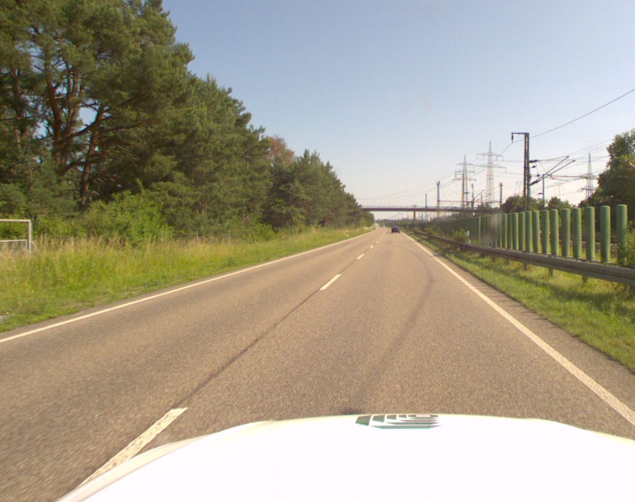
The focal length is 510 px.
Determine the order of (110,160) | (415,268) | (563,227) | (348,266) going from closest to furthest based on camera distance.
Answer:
(563,227) → (415,268) → (348,266) → (110,160)

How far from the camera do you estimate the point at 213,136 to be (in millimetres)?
30512

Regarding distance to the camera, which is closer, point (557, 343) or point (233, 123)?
point (557, 343)

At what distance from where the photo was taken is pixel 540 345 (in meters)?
6.10

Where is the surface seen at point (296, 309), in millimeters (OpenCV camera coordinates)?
(-318, 1068, 9650)

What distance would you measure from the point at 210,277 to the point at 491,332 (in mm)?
11514

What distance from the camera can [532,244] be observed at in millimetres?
14464

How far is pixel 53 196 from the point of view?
23533 millimetres

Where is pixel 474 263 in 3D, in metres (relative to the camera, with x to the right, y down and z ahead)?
(5.66, 0.44, 17.33)

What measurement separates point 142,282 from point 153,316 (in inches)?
251

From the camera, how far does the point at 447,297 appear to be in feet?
34.4

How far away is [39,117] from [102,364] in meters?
24.2

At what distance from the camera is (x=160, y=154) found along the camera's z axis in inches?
1155

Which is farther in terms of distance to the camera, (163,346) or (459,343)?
(163,346)

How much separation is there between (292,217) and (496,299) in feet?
177

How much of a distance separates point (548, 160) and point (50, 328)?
4526 centimetres

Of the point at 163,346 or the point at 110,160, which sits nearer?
the point at 163,346

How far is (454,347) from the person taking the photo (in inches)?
244

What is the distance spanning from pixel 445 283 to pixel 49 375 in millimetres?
9299

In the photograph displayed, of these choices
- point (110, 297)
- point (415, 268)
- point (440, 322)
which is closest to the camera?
point (440, 322)

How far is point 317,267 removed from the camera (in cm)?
1950

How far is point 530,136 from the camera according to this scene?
45210mm

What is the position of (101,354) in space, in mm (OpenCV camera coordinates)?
(-2622, 1253, 6873)
